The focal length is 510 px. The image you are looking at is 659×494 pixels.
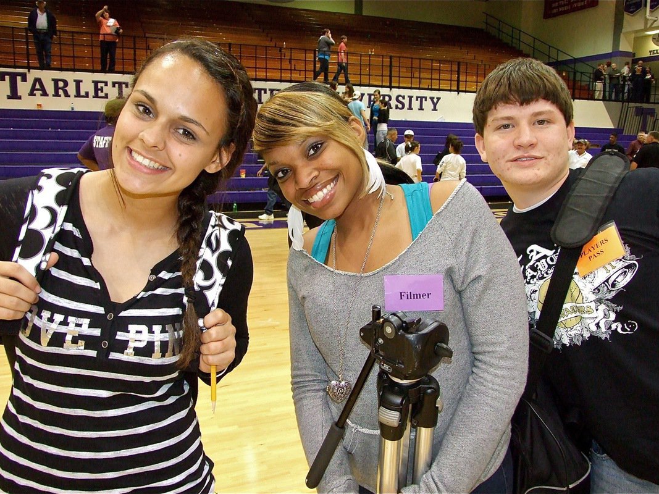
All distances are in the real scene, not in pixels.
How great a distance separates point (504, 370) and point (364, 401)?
1.04ft

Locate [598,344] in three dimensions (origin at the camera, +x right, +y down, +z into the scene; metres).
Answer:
(0.62, 0.23, 1.19)

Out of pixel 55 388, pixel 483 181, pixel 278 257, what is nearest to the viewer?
pixel 55 388

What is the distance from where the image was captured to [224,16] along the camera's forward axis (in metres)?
17.0

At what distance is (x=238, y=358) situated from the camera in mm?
1231

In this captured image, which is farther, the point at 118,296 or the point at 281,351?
the point at 281,351

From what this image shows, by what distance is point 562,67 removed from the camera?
64.7 feet

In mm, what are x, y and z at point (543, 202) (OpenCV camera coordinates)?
(563, -118, 1364)

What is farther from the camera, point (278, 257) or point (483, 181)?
point (483, 181)

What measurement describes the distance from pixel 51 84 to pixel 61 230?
37.8ft

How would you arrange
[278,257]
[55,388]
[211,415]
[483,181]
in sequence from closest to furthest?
[55,388] < [211,415] < [278,257] < [483,181]

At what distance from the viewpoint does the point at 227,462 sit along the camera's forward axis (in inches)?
94.3

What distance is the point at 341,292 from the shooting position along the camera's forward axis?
1121mm

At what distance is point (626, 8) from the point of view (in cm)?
1779

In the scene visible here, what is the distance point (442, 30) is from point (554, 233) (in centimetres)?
2137

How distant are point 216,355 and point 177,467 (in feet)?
0.86

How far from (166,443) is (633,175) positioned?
1254mm

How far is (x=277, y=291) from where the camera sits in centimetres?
491

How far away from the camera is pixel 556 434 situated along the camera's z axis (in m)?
1.18

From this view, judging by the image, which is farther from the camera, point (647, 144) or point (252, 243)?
point (647, 144)

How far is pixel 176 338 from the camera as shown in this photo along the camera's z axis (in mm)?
1080

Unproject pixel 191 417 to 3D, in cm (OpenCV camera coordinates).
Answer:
(-31, 39, 117)

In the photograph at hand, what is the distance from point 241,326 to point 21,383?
48 centimetres
